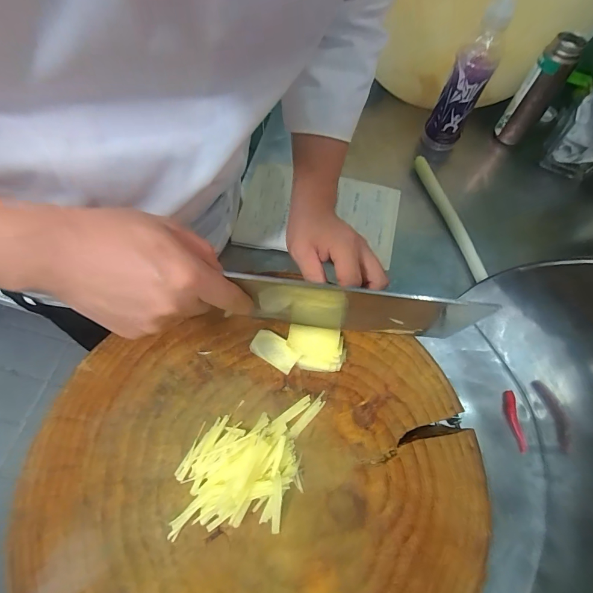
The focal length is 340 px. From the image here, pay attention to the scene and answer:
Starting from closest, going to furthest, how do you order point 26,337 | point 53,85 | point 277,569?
1. point 53,85
2. point 277,569
3. point 26,337

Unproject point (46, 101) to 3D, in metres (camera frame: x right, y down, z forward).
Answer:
(-0.157, -0.122, 0.221)

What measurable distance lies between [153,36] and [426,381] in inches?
13.66

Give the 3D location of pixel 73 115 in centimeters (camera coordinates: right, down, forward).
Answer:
(-14.5, -11.8, 23.0)

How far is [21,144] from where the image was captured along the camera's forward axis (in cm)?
22.5

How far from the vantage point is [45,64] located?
0.659 ft

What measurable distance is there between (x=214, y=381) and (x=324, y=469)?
136 millimetres

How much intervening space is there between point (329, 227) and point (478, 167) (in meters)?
0.53

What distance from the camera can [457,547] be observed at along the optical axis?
28.3cm

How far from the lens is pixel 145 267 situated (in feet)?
0.73

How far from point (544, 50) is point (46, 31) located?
693mm

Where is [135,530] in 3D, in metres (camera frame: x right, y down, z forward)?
(-0.138, 0.199, 0.287)

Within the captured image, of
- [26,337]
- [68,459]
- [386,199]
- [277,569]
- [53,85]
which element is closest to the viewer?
[53,85]

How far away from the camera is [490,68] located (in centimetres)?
53.3

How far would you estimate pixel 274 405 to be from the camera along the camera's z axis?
0.34 m

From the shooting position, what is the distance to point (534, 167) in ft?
2.17

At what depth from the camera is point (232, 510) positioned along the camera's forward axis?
0.907ft

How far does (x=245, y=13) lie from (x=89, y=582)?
42.0cm

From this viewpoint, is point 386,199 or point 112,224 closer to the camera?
point 112,224

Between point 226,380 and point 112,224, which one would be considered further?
point 226,380

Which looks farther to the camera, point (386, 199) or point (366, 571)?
point (386, 199)

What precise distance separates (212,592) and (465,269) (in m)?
0.52

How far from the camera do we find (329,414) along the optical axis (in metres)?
0.33
